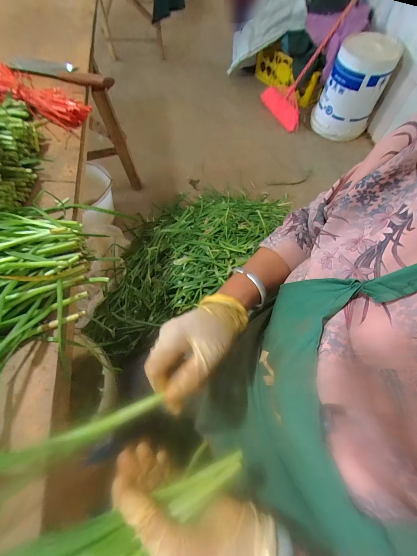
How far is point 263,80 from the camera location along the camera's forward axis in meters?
1.74

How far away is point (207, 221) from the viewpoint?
0.85m

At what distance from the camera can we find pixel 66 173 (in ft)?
1.43

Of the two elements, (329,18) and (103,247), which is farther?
(329,18)

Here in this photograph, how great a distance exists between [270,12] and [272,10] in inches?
0.59

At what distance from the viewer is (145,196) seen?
1.32m

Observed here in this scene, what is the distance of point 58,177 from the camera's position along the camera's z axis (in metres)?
0.43

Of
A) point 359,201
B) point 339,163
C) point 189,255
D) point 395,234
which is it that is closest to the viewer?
point 395,234

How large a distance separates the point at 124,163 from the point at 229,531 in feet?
4.18

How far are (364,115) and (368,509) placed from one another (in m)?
1.76

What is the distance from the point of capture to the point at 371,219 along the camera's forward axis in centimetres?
21.5

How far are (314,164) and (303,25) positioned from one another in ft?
2.42

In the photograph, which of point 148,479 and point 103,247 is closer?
point 148,479

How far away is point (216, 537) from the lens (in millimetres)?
202

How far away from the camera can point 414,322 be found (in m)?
0.16

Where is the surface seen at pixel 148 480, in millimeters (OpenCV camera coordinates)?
(-60, 203, 245)

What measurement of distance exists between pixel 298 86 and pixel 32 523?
6.454ft

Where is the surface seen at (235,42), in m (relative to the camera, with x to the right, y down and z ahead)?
(0.175, -1.535, 1.591)

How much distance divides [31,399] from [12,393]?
25 mm

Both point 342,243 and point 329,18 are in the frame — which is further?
point 329,18

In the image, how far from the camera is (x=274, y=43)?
153.2 cm

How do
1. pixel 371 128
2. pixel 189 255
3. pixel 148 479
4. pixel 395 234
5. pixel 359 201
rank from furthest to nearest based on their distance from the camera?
1. pixel 371 128
2. pixel 189 255
3. pixel 148 479
4. pixel 359 201
5. pixel 395 234

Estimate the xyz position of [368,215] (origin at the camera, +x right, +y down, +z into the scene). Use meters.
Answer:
(0.143, -0.055, 0.218)
